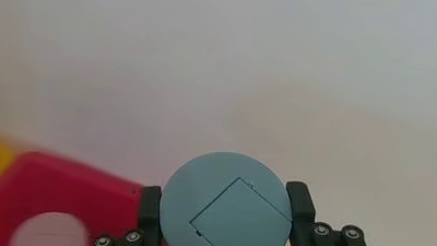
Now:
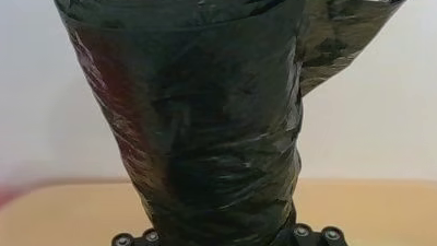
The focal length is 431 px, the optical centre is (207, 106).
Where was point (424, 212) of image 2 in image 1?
out of view
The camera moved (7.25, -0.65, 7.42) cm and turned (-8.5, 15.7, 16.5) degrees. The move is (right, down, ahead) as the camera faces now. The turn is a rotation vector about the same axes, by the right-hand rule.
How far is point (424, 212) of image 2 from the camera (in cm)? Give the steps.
Match in image 1: out of view, so can't triangulate
Depth ≈ 32.2 cm
